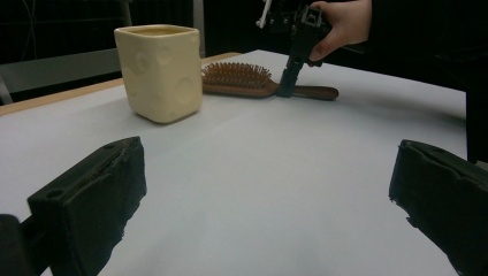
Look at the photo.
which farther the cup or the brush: brush
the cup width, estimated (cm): 9.8
